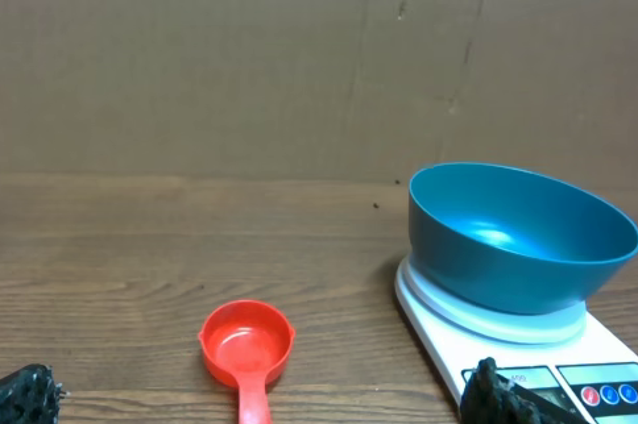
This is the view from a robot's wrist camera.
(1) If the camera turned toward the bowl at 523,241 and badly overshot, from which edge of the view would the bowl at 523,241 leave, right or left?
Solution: left
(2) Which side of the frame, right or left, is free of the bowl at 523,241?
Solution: left
